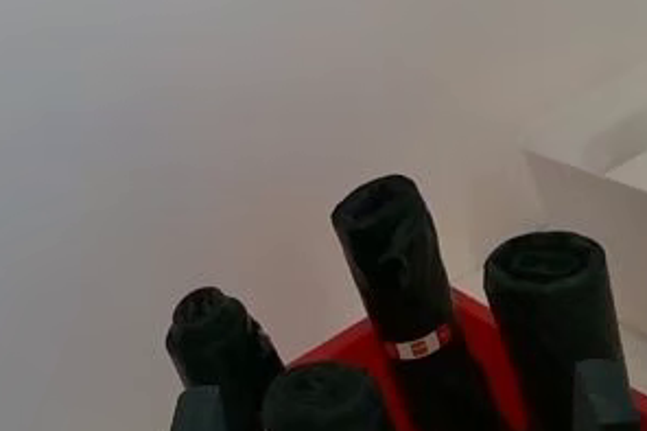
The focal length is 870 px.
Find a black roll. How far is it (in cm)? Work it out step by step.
Position in the image: (383, 224)
Opposite edges: (382, 340), (453, 312)
Size in pixels = sqrt((453 - 382)^2 + (340 - 312)^2) = 76 px
Actual size: about 3.7 cm
Depth = focal length * actual size / size in pixels = 870 * 3.7 / 76 = 42.4 cm
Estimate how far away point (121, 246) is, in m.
0.506
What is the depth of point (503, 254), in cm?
33.4
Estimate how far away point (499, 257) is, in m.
0.333
